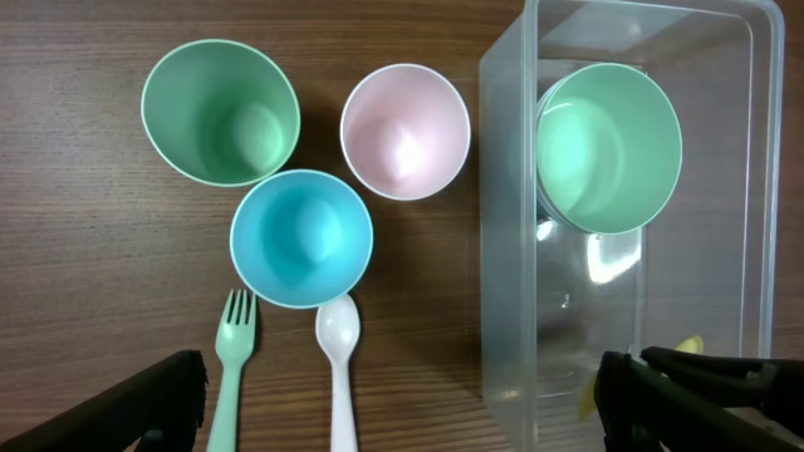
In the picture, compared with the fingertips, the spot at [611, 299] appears higher.
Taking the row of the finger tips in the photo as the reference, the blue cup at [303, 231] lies above it.
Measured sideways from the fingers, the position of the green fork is 4.6 inches left.
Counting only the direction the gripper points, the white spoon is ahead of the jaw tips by 6.8 inches.
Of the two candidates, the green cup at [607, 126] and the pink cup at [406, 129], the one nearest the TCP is the pink cup.
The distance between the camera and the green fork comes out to 11.5 inches.
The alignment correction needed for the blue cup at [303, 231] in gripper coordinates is 2.9 inches left and 2.5 inches down.
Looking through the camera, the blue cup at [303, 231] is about 11.8 inches away.
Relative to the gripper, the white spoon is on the left.
